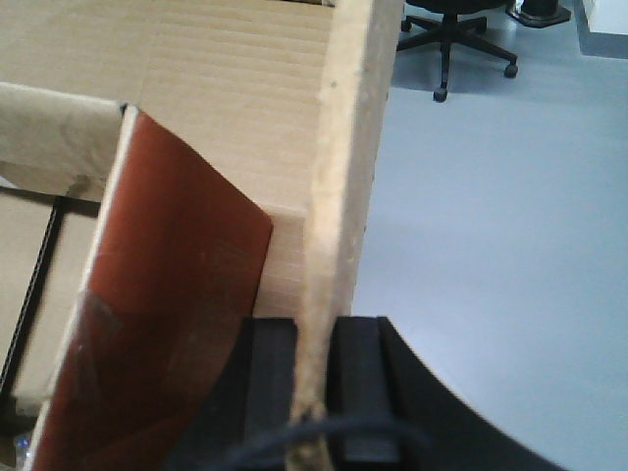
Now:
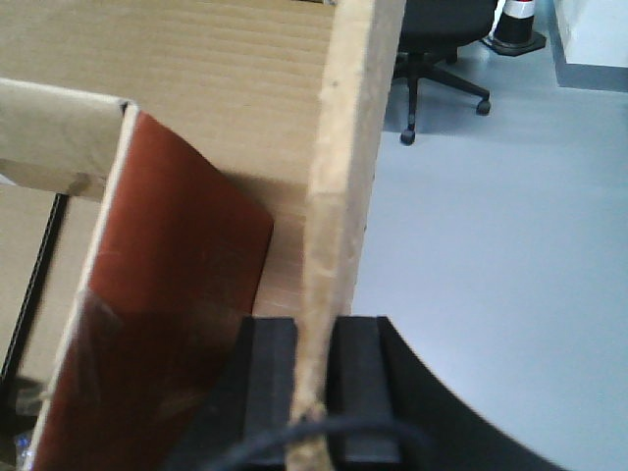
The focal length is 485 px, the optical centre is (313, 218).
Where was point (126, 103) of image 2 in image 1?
[125, 105]
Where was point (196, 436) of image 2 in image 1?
on the gripper
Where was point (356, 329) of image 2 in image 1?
on the gripper
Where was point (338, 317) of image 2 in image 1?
on the gripper
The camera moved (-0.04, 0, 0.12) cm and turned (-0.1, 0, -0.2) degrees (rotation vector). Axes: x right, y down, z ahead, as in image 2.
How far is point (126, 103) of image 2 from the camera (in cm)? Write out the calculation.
Same point in image 1: (125, 105)
Lens distortion: small
With the camera's turn undone = (125, 105) rotated by (0.1, 0, 0.2) degrees = (125, 103)
Shift in x = 125 − 126 = -1 px, too small to triangulate
Depth ≈ 20.2 cm
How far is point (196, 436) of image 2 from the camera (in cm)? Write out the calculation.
Same point in image 1: it moves with the camera, so can't triangulate
Depth ≈ 7.6 cm
